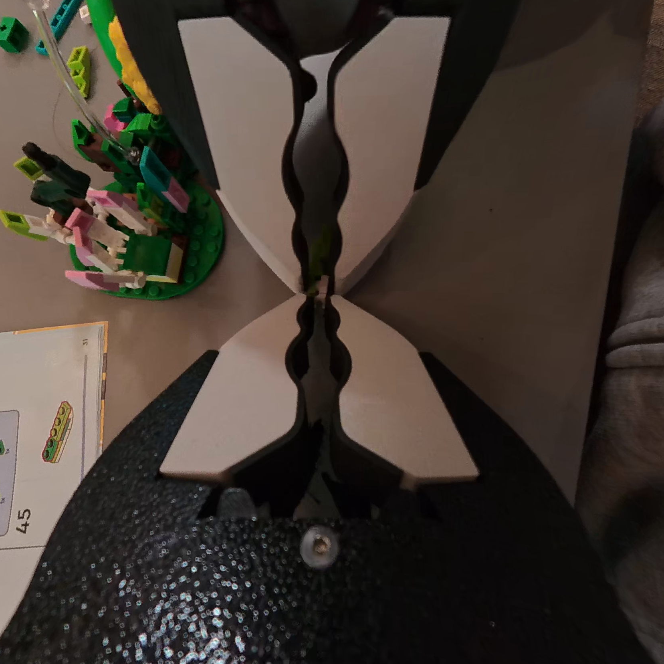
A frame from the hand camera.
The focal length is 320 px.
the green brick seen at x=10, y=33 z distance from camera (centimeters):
17.5
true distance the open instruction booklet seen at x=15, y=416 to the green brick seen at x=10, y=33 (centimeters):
22.1
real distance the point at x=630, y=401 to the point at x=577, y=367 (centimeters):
1.9
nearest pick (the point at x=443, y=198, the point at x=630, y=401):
point at x=630, y=401
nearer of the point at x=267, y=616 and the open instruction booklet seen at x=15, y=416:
point at x=267, y=616
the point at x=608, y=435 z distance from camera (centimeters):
13.9
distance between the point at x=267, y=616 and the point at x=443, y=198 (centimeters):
15.8
